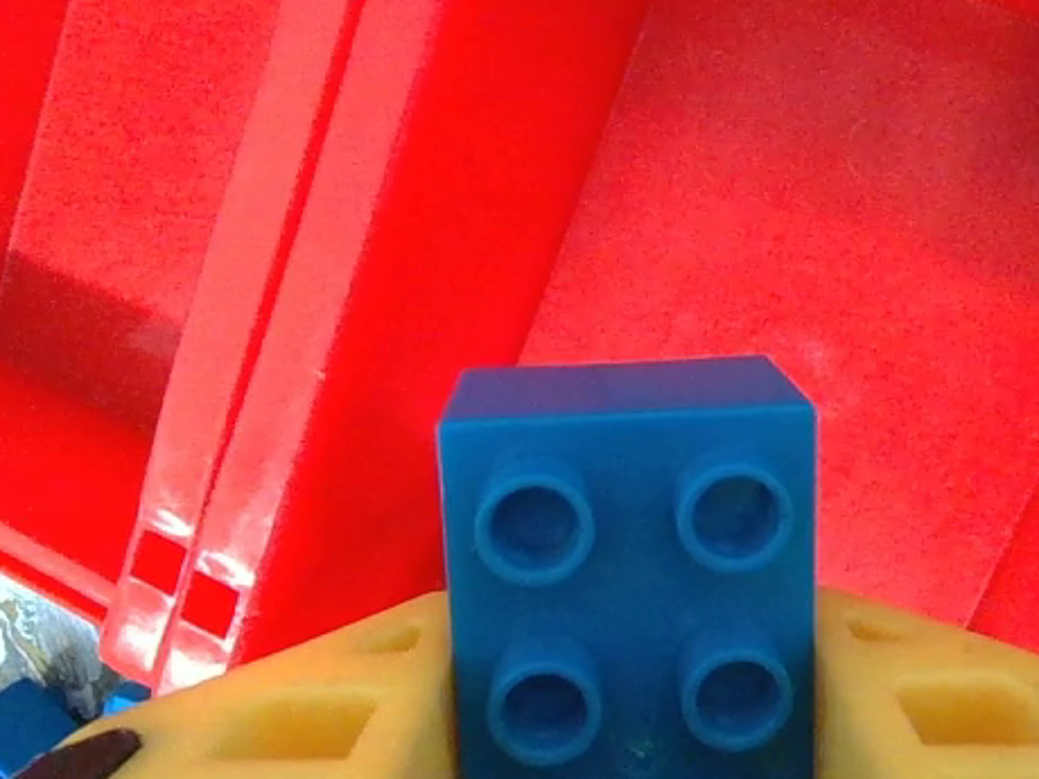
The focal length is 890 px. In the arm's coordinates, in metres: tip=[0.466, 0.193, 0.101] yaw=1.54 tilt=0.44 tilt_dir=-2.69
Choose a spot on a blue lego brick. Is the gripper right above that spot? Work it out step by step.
Blue lego brick: pixel (629, 592)
Where the gripper would land: (636, 635)
Error right in the picture ~ 0.003 m
Error up in the picture ~ 0.011 m
Picture right, in the arm's axes = (cos(yaw), sin(yaw)) = (cos(1.54), sin(1.54)) = (0.031, 1.000)
Picture up, in the arm's axes = (-sin(yaw), cos(yaw)) = (-1.000, 0.031)
Move = error right * picture right + error up * picture up = 0.003 * (0.031, 1.000) + 0.011 * (-1.000, 0.031) = (-0.011, 0.003) m
Target = tip + move = (0.466, 0.193) + (-0.011, 0.003) = (0.455, 0.196) m
Distance to move = sqrt((-0.011)**2 + 0.003**2) = 0.011 m
Lined up (within 0.02 m)? 0.011 < 0.02, so yes
